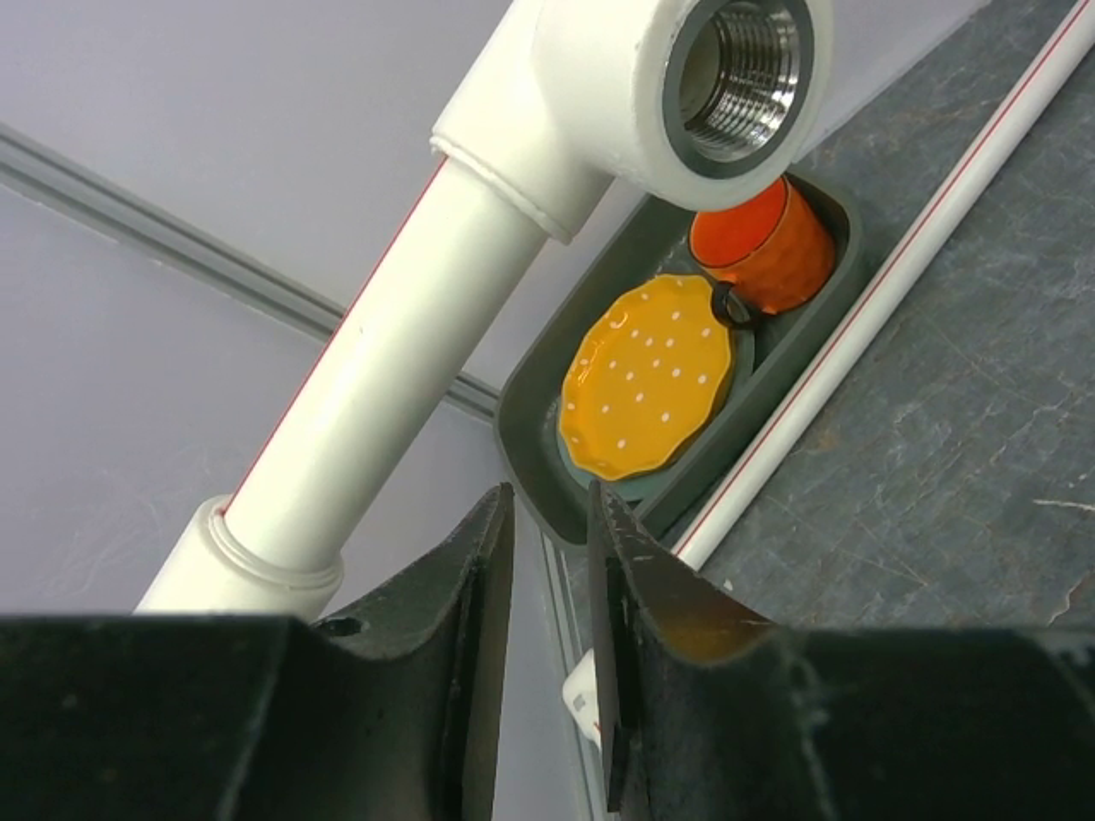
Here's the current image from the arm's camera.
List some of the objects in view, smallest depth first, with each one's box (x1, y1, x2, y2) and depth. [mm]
white plastic pipe: [139, 161, 548, 617], 121 mm
white plastic pipe: [563, 0, 1095, 742], 443 mm
orange mug: [690, 176, 835, 315], 485 mm
gray plate: [554, 296, 755, 503], 553 mm
yellow plate: [559, 274, 734, 481], 592 mm
gray plate: [494, 169, 871, 546], 650 mm

